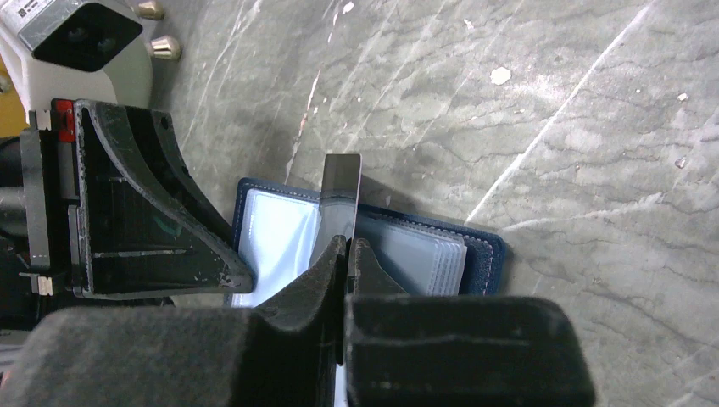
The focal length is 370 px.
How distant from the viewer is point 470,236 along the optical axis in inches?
5.25

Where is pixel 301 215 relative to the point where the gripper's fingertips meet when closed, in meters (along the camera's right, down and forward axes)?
(-0.028, -0.011, 0.041)

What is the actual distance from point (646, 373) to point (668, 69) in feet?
0.275

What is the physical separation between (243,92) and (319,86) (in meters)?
0.098

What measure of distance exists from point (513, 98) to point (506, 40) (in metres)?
0.024

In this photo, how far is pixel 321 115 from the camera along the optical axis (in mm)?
211

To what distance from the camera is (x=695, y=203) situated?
3.73 inches

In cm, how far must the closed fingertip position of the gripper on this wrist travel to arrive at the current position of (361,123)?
7.0

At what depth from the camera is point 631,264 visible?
4.03 inches

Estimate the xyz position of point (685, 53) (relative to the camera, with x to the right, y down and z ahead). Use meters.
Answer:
(0.088, -0.041, 0.100)

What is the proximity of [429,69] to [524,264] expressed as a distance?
91mm

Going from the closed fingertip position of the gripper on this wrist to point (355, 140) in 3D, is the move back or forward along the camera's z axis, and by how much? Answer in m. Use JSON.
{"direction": "forward", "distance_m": 0.039}

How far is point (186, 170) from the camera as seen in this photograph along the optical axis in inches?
9.13

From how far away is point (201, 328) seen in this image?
3.2cm

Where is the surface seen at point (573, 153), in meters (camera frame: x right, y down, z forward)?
(0.066, -0.015, 0.117)

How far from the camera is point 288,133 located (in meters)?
0.233

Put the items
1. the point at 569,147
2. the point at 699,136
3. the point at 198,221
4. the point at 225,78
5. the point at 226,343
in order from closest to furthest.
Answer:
the point at 226,343 < the point at 699,136 < the point at 569,147 < the point at 198,221 < the point at 225,78

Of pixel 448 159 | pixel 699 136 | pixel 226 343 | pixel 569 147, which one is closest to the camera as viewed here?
pixel 226 343

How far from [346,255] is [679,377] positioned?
96 mm

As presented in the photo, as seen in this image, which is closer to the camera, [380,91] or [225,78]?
[380,91]

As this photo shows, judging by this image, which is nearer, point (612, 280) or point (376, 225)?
point (612, 280)

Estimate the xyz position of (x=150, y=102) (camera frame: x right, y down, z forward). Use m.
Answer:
(-0.274, -0.126, 0.464)

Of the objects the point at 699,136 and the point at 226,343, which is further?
the point at 699,136

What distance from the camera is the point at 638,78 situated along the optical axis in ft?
0.352

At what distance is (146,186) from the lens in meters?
0.187

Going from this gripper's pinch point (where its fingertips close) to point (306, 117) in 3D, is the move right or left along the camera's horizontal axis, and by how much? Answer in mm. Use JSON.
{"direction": "left", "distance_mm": 30}

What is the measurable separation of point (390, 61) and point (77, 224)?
174 mm
